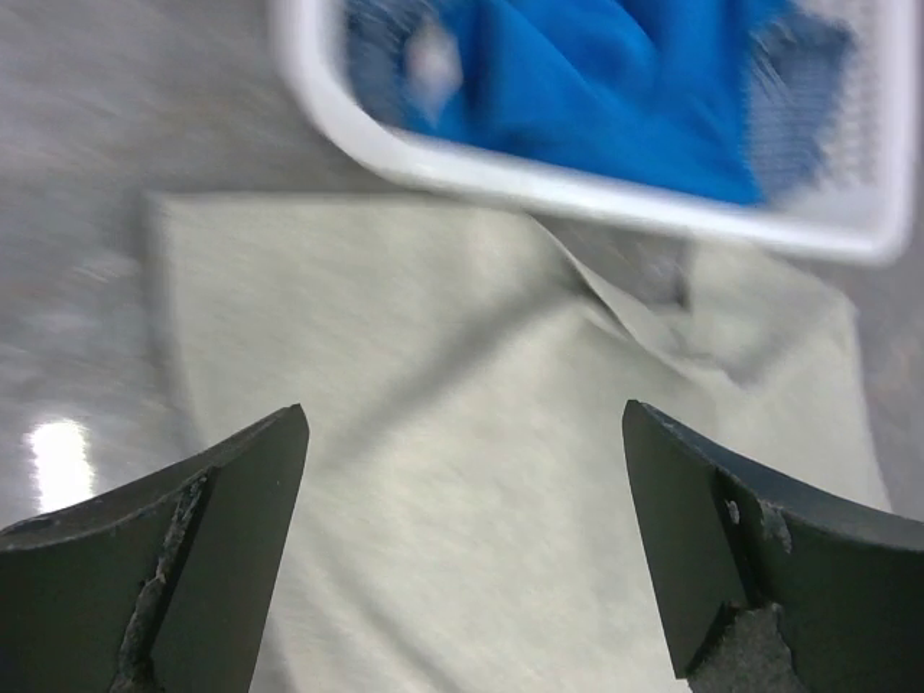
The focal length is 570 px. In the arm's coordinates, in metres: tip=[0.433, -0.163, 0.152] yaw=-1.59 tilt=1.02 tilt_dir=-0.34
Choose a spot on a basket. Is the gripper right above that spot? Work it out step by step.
Basket: at (855, 215)
Spot straight below the gripper: (335, 403)
Error right in the picture ≈ 0.289 m
Error up in the picture ≈ 0.107 m
Picture right, in the arm's axes = (cos(yaw), sin(yaw)) = (cos(-1.59), sin(-1.59)) = (-0.019, -1.000)
Picture up, in the arm's axes = (-sin(yaw), cos(yaw)) = (1.000, -0.019)
Move = error right * picture right + error up * picture up = 0.289 * (-0.019, -1.000) + 0.107 * (1.000, -0.019) = (0.102, -0.291) m
Target = tip + move = (0.433, -0.163) + (0.102, -0.291) = (0.535, -0.454) m
Distance to move = sqrt(0.102^2 + (-0.291)^2) = 0.308 m
Lined up (within 0.02 m)? 0.308 >= 0.02, so no
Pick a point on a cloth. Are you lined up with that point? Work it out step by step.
Cloth: at (464, 367)
Spot straight below the gripper: (335, 403)
Error right in the picture ≈ 0.071 m
Error up in the picture ≈ 0.017 m
Picture right, in the arm's axes = (cos(yaw), sin(yaw)) = (cos(-1.59), sin(-1.59)) = (-0.019, -1.000)
Picture up, in the arm's axes = (-sin(yaw), cos(yaw)) = (1.000, -0.019)
Move = error right * picture right + error up * picture up = 0.071 * (-0.019, -1.000) + 0.017 * (1.000, -0.019) = (0.016, -0.071) m
Target = tip + move = (0.433, -0.163) + (0.016, -0.071) = (0.449, -0.234) m
Distance to move = sqrt(0.016^2 + (-0.071)^2) = 0.073 m
Lined up (within 0.02 m)? 0.073 >= 0.02, so no
